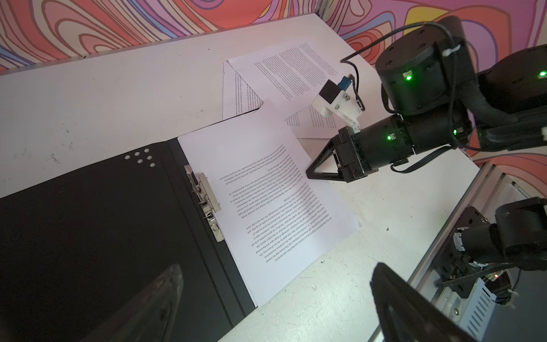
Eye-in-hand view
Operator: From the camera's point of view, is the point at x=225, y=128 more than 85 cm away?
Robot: No
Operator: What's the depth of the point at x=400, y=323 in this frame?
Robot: Approximately 6.9 cm
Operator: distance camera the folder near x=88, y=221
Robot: Approximately 27.8 cm
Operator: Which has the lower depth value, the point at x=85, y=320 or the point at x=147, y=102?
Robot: The point at x=85, y=320
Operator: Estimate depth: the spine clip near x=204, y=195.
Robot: Approximately 33.0 cm
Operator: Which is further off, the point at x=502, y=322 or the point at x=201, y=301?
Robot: The point at x=502, y=322
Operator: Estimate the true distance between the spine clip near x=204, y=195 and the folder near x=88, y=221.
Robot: Approximately 16.0 cm
